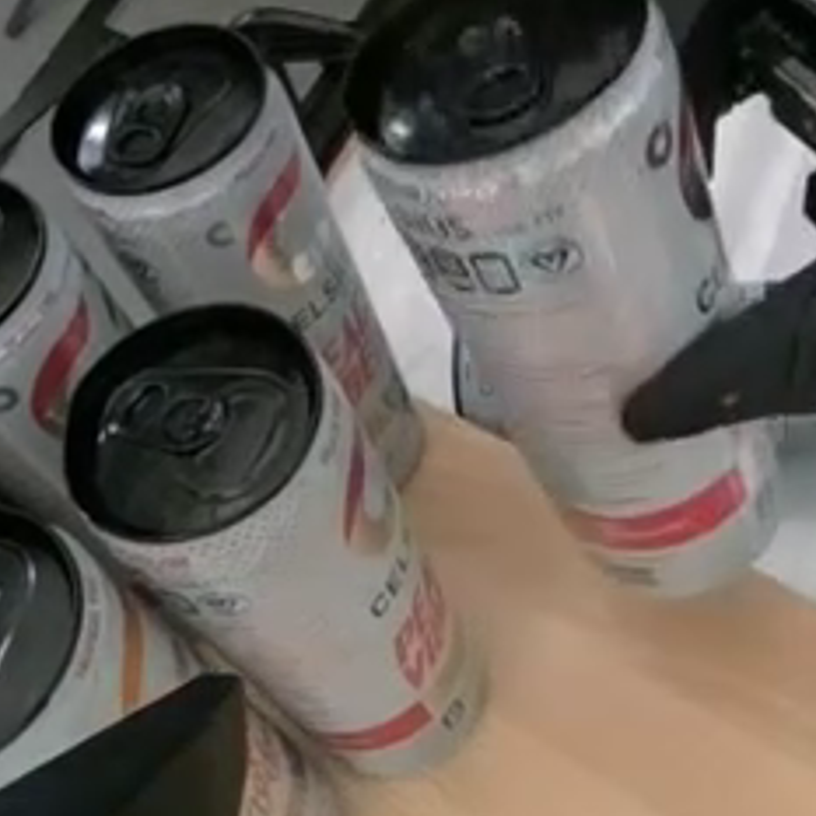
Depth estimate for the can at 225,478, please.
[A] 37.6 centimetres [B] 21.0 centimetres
B
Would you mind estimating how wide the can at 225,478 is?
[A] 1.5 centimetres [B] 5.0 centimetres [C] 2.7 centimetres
B
